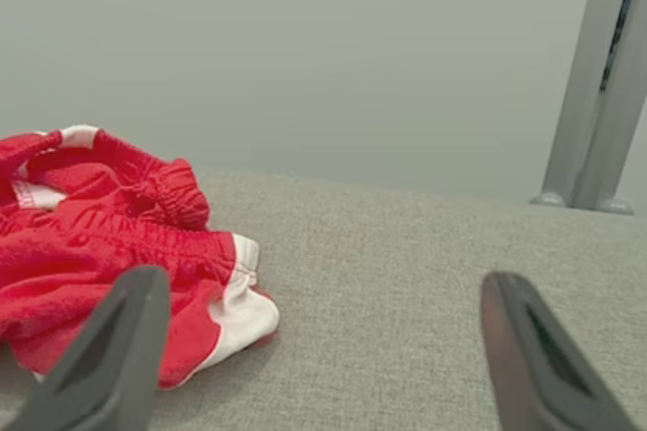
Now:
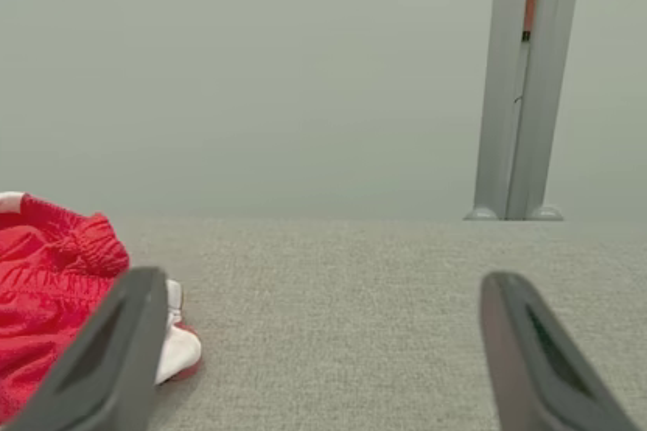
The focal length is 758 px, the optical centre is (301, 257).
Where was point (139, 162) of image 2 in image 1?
[200, 108]
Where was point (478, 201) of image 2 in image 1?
[547, 184]
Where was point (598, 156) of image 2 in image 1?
out of view
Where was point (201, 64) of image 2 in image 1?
[277, 11]
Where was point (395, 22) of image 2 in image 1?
out of view
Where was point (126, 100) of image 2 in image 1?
[195, 41]
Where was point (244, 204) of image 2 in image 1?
[304, 163]
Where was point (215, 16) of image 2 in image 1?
out of view
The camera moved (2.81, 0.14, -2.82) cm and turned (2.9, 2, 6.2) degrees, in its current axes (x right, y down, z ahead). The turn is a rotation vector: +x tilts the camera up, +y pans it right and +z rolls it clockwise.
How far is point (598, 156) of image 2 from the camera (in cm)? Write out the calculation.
Same point in image 1: out of view, so can't triangulate
Estimated depth ≈ 78.6 cm
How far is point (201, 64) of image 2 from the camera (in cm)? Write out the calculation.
Same point in image 1: (277, 11)
Lens distortion: small
Corrected for the turn = (277, 11) rotated by (-2.9, -2, -6.2) degrees = (227, 58)
Shift in x = 227 - 201 = 26 px
Pixels from centre = 227 - 301 = -74 px
Depth = (focal length * move right - pixels from centre * move ahead) / shift = (758 * 2.81 - (-74) * (-2.82)) / 26 = (2129.98 - 208.68) / 26 = 1921.3 / 26 = 73.9 cm
